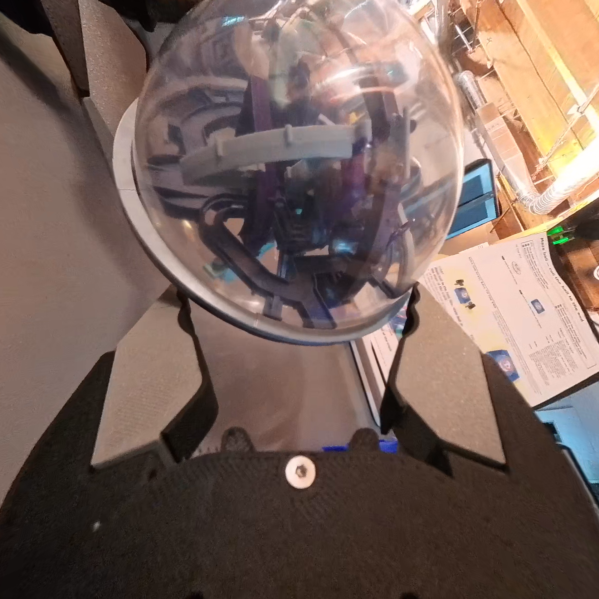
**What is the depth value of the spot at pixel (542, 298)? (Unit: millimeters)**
483mm

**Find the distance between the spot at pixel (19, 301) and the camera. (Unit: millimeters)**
132mm

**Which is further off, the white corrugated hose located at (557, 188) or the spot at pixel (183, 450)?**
the white corrugated hose located at (557, 188)

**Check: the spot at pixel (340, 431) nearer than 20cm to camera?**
no

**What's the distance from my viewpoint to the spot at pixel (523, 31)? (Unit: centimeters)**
397cm

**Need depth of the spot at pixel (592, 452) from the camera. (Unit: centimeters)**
468cm

